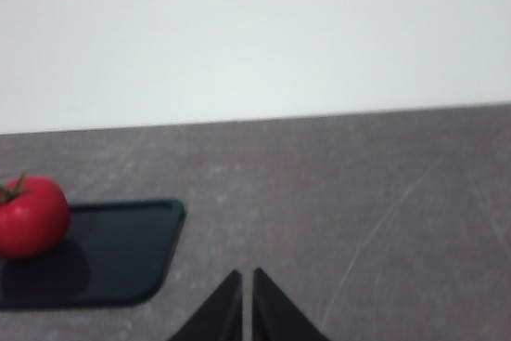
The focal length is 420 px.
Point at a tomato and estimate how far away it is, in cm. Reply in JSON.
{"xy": [21, 216], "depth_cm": 36.3}
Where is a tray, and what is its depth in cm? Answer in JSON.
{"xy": [117, 254], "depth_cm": 39.3}
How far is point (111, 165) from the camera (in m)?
0.583
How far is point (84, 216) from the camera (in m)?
0.459
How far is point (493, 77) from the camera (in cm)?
68.1
